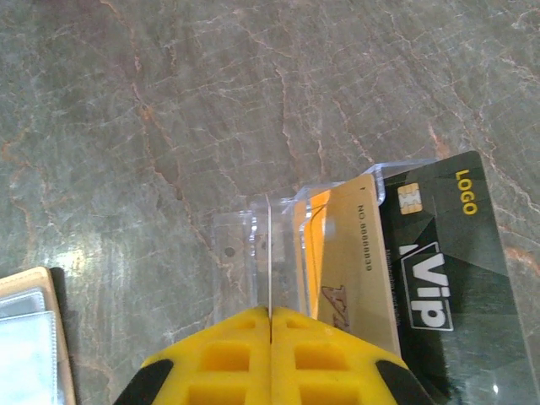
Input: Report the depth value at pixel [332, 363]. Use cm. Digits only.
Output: 7.2
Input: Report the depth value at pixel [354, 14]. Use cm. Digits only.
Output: 25.2
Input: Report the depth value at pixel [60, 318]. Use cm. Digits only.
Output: 20.0
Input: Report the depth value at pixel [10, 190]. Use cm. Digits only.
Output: 22.2
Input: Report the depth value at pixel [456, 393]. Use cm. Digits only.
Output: 10.6
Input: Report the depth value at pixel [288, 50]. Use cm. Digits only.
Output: 24.5
